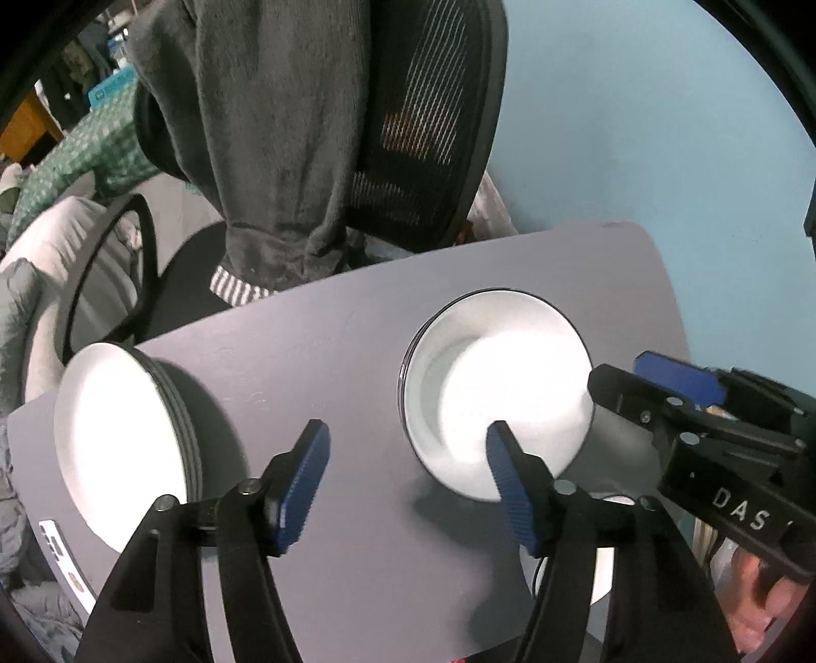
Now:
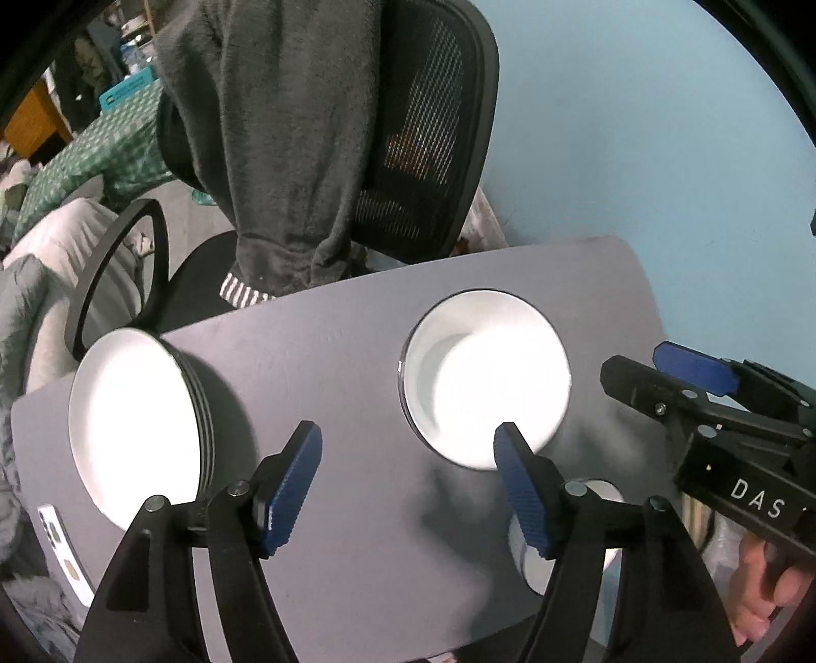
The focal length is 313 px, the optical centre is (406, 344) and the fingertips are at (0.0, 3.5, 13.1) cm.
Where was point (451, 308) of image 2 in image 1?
[462, 310]
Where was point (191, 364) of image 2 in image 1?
[169, 377]
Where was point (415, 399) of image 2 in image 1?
[418, 405]
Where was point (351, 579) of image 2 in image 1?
[352, 587]
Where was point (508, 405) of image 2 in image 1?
[524, 411]
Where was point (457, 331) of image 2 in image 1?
[468, 334]
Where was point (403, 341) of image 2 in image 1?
[408, 344]
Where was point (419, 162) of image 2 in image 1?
[418, 141]
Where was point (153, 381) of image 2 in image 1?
[131, 395]
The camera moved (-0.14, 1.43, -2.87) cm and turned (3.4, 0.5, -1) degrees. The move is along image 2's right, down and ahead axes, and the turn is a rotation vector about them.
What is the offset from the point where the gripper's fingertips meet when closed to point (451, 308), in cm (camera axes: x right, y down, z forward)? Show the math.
In image 1: (462, 310)
Lens distortion: small
With the camera's turn undone = (462, 310) rotated by (-3.4, -0.5, 1) degrees = (459, 330)
Shift in y = 330 - 308 = 22 px
Pixels from centre = 330 - 344 = -14 px
Depth = (focal length · move down - pixels from centre · move ahead) / shift = (313 · 1.43 - (-14) · (-2.87)) / 22 = (447.59 - 40.18) / 22 = 407.41 / 22 = 18.5 cm
Right of the camera = (x - centre x) · depth / focal length = (451 - 406) · 18.5 / 313 = 2.7 cm
Down from the camera = (y - centre y) · depth / focal length = (308 - 344) · 18.5 / 313 = -2.1 cm
Offset = (right, down, depth) - fingertips = (2.7, -2.1, 18.5) - (0.0, 3.5, 13.1) = (2.7, -5.6, 5.4) cm
If I closed now, would that point be between the fingertips? no
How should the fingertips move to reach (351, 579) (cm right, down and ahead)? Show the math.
In image 1: (352, 587)
Lens distortion: too large to triangulate
Estimated depth ≈ 20.4 cm
Right of the camera ≈ -4.6 cm
Down from the camera ≈ 19.7 cm
Offset = (right, down, depth) - fingertips = (-4.6, 19.7, 20.4) - (0.0, 3.5, 13.1) = (-4.6, 16.2, 7.3) cm
If I closed now, would that point be between the fingertips? no
